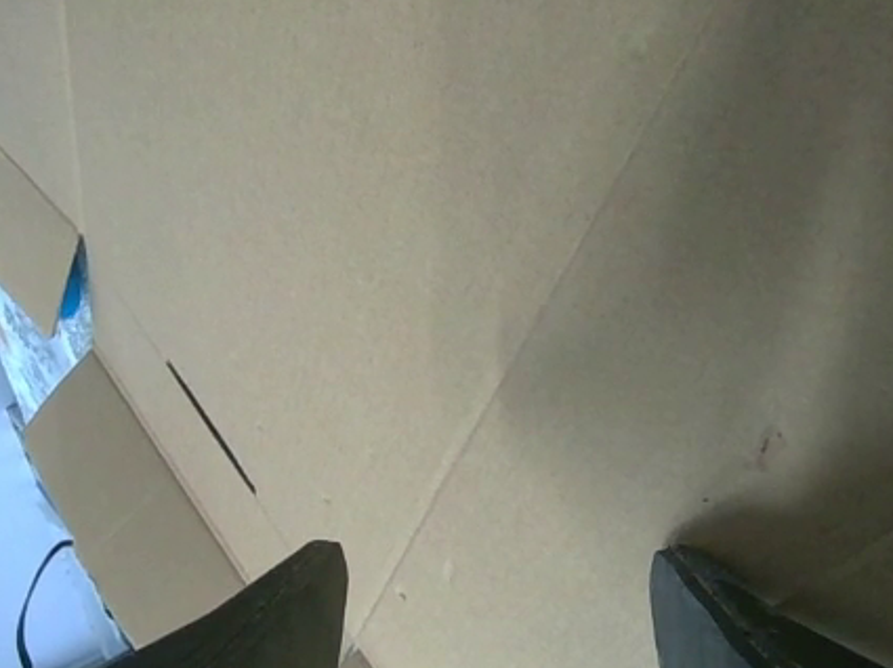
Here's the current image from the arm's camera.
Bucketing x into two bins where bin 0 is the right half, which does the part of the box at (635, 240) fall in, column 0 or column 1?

column 0

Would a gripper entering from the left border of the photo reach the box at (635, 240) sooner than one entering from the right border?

no

